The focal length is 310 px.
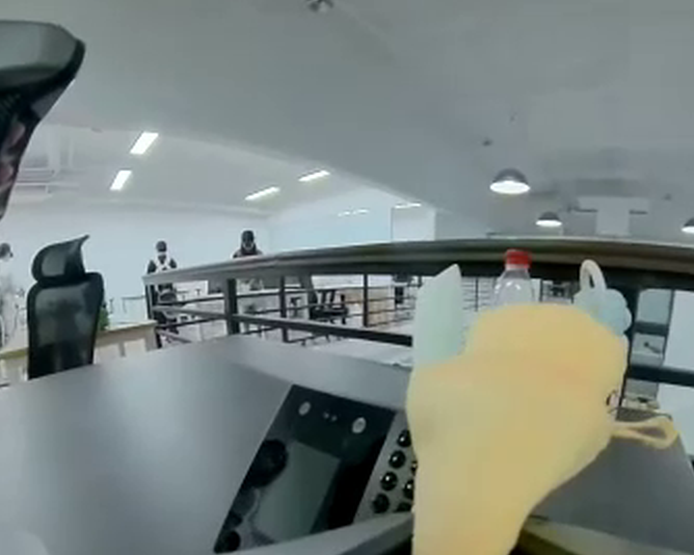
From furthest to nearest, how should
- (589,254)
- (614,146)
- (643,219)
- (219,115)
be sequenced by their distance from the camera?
(643,219) > (614,146) > (219,115) > (589,254)

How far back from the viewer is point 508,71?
3.142 meters

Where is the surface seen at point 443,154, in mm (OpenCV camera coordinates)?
(1383, -1957, 4788)

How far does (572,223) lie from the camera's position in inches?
215.43

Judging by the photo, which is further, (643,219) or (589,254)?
(643,219)

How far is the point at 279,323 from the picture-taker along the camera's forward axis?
1171mm

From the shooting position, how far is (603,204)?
449.8cm

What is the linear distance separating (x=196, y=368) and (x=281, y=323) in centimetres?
46.1

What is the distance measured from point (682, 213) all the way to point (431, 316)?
7.016 meters

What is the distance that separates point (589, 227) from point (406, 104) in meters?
4.413

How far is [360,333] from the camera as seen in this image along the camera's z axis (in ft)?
3.021

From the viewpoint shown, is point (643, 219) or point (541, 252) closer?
point (541, 252)

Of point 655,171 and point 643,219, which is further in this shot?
point 643,219

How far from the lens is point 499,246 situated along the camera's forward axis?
587mm

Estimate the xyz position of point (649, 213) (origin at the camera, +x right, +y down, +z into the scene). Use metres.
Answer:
(5.328, -1.604, 4.167)

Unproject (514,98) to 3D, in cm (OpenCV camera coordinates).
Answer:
(189.9, -239.8, 353.3)

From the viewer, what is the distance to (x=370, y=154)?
13.324ft

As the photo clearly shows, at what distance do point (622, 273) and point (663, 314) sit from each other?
7.900m

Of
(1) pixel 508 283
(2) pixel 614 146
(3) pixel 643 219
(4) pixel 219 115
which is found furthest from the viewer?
(3) pixel 643 219

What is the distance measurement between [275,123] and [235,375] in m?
3.162

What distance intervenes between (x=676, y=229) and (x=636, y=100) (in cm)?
326.1

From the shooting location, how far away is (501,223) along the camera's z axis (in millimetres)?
6870

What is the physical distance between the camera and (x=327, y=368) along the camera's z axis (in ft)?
2.202
